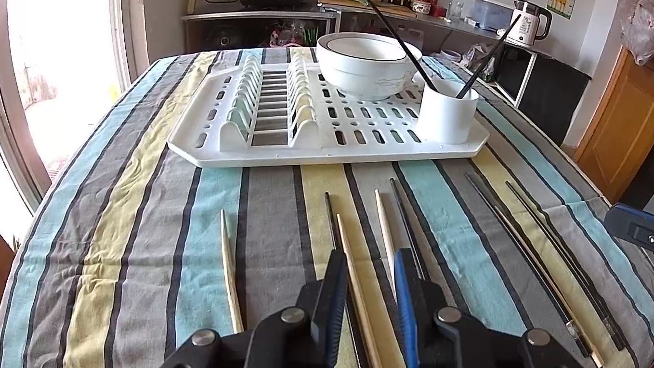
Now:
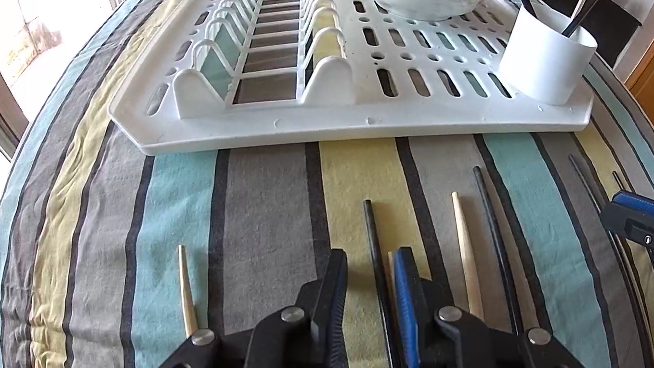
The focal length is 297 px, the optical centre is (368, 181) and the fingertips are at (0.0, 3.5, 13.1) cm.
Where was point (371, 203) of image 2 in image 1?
[328, 194]
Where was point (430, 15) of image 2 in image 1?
[372, 97]
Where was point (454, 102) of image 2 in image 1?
[380, 146]
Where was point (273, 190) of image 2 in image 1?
[275, 188]
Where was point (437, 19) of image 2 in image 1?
[377, 99]
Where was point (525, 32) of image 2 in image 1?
[427, 101]
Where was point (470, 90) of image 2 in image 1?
[392, 140]
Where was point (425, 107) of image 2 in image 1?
[362, 148]
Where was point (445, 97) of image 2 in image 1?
[375, 144]
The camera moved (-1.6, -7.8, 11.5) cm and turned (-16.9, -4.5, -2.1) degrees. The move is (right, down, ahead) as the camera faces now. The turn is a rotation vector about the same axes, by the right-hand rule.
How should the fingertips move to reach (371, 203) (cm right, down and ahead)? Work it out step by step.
Match in image 1: (328, 194)
Lens distortion: small
Without the rotation = (328, 194) rotated by (16.9, 4.5, 2.1) degrees = (352, 104)
Shift in y = 104 − 203 = -99 px
Pixels from centre = 104 − 181 = -77 px
Depth = (focal length × move down − pixels from centre × move ahead) / shift = (297 × (-7.8) − (-77) × 11.5) / (-99) = (-2316.6 − (-885.5)) / (-99) = -1431.1 / (-99) = 14.5 cm
Right of the camera = (x − centre x) × depth / focal length = (371 − 368) × 14.5 / 297 = 0.1 cm
Down from the camera = (y − centre y) × depth / focal length = (203 − 181) × 14.5 / 297 = 1.1 cm
From the fingertips = (right, down, depth) − fingertips = (0.1, 1.1, 14.5) − (0.0, 3.5, 13.1) = (0.1, -2.4, 1.4) cm
Between the fingers? no
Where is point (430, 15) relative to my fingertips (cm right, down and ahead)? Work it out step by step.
Match in image 1: (372, 97)
Lens distortion: too large to triangulate
Depth ≈ 23.4 cm
Right of the camera ≈ 5.5 cm
Down from the camera ≈ -15.0 cm
From the fingertips = (right, down, depth) − fingertips = (5.5, -15.0, 23.4) − (0.0, 3.5, 13.1) = (5.5, -18.5, 10.3) cm
Between the fingers? no
